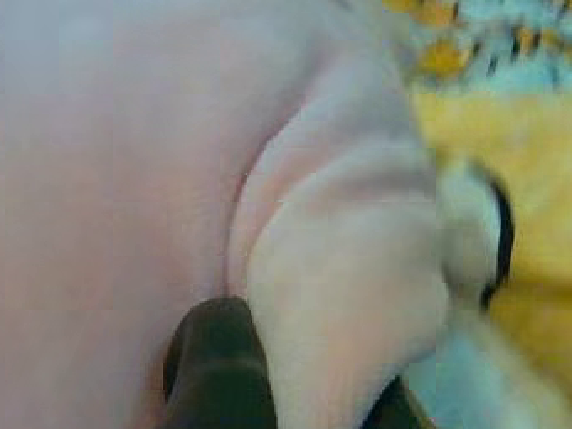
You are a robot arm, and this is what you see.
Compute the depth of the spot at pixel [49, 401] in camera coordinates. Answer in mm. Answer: It's about 87 mm away.
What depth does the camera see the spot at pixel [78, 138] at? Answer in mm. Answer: Estimated at 107 mm.
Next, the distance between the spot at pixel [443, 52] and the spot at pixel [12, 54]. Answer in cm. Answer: About 59.2 cm.
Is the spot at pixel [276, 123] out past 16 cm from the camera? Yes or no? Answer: No
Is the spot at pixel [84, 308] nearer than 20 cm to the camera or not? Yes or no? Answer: Yes
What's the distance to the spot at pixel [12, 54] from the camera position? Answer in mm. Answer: Its depth is about 117 mm.
